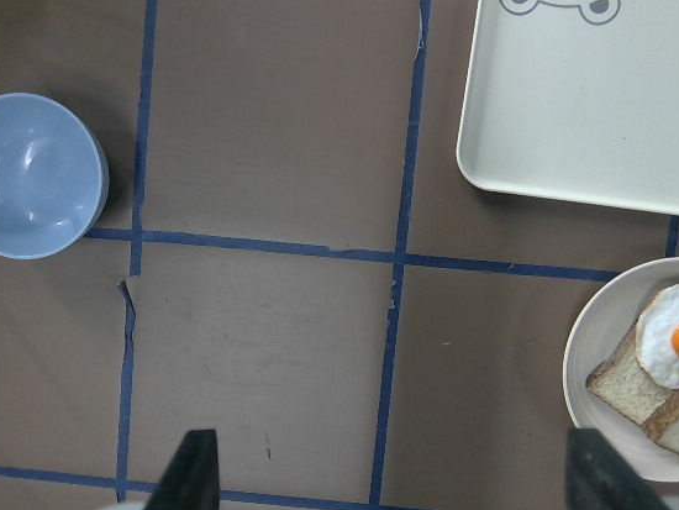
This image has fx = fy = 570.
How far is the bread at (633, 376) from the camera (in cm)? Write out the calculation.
Real span ≈ 6.2 cm
Opposite edges: (610, 356), (663, 403)
Span in the image = √((663 - 610)² + (403 - 356)²) = 71 px
Distance = focal length × real span / span in the image = 570 × 6.2 / 71 = 49.8 cm
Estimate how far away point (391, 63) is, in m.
0.505
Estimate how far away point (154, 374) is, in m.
0.533
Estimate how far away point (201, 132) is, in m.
0.515
